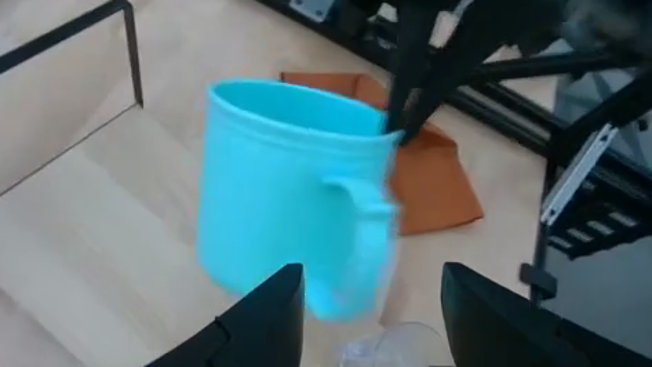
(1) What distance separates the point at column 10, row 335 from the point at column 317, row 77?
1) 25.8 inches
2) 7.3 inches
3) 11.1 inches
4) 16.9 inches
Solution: 4
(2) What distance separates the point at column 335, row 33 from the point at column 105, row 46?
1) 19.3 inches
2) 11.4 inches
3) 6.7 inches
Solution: 2
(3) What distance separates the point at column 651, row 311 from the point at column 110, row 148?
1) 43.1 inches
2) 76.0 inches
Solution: 2
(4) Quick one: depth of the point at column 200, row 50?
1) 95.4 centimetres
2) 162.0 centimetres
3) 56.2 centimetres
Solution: 3
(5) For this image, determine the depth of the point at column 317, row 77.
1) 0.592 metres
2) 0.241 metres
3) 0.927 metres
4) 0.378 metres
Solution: 1
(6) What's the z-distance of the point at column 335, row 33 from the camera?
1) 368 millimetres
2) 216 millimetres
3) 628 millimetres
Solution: 3
